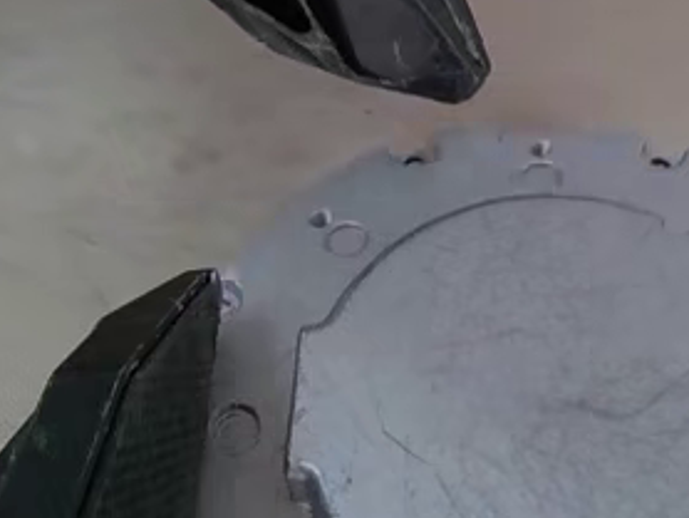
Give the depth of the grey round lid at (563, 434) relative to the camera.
Seen from the camera, the grey round lid at (563, 434) lies at a depth of 92 millimeters.

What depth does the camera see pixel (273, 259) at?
Seen from the camera, pixel (273, 259) lies at a depth of 109 millimeters.

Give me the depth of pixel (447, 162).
In camera coordinates, pixel (447, 162) has a depth of 113 millimeters.

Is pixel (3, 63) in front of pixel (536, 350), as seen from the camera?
no

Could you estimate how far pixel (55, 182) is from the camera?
Pixel (55, 182) has a depth from the camera of 155 millimeters.

